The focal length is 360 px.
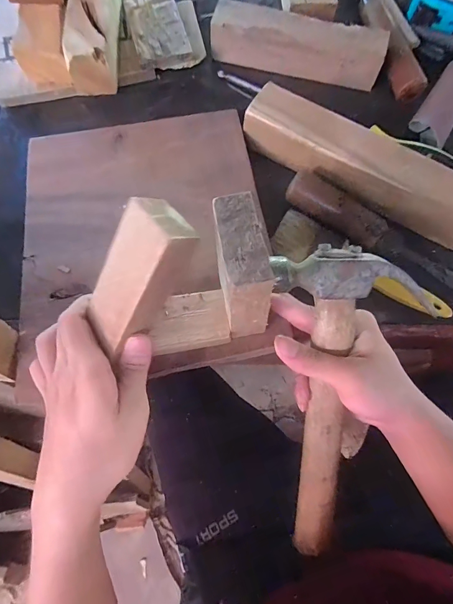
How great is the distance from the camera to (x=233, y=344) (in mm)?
301

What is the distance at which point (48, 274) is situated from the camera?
12.62 inches

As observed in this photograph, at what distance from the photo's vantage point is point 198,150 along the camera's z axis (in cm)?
36.2

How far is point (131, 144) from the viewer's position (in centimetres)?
36.2

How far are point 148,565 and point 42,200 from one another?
87.9cm

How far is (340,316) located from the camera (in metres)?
0.26

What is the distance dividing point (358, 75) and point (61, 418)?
1.451 feet

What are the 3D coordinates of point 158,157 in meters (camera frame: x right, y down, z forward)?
(-0.069, -0.146, 0.360)

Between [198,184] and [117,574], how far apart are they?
2.976 ft

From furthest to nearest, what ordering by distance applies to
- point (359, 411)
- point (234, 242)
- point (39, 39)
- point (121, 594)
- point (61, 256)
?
point (121, 594) > point (39, 39) > point (61, 256) > point (359, 411) > point (234, 242)

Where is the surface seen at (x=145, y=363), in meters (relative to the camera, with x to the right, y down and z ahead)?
(-0.060, 0.045, 0.261)

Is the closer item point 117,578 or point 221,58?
point 221,58

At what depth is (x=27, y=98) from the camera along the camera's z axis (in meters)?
0.40

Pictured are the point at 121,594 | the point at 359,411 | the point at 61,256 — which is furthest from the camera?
the point at 121,594

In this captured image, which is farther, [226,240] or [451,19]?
[451,19]

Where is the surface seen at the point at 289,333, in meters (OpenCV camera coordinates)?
(0.054, 0.027, 0.305)

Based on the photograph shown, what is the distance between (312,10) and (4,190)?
40.8 centimetres

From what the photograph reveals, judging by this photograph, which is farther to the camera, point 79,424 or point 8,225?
point 8,225

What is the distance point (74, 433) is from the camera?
0.754 feet

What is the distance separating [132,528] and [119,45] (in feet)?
3.16

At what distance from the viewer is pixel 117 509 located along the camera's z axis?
2.863 feet

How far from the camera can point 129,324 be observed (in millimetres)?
236

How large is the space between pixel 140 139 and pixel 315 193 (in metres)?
0.19
